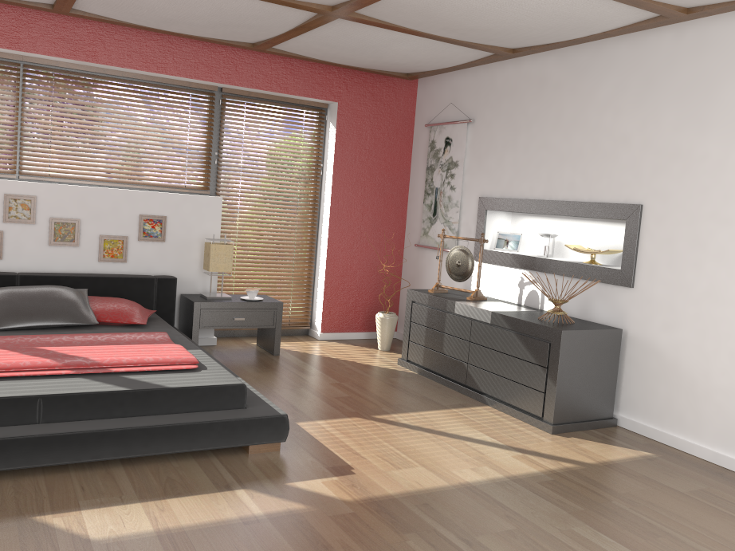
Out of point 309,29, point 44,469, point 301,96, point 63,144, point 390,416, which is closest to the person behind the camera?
point 44,469

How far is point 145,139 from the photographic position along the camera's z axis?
5588 millimetres

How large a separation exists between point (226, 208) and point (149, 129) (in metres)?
0.88

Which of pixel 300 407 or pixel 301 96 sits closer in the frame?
pixel 300 407

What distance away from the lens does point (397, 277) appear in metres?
6.66

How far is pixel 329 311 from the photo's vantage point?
636 centimetres

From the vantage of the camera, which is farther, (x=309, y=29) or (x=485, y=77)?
(x=485, y=77)

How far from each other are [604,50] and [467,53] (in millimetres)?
958

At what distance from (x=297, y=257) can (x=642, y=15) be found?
3.55 m

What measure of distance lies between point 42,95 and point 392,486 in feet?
13.1

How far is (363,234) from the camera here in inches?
253

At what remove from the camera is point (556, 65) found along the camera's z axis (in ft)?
16.2

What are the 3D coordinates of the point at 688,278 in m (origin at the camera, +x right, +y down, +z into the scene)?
(1.82, 0.02, 3.97)

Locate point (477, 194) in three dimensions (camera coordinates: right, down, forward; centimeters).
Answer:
(89, -66, 569)

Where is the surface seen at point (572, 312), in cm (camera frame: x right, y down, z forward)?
(138, 25, 474)

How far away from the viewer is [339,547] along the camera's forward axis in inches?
101

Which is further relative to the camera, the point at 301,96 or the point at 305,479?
the point at 301,96

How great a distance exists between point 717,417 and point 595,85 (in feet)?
7.22

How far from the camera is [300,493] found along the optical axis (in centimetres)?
301

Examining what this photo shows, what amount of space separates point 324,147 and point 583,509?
4.17m

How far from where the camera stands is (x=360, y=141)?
6297 mm

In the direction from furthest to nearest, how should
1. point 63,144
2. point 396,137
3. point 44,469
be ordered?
point 396,137 > point 63,144 > point 44,469

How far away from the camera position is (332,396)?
4527 millimetres
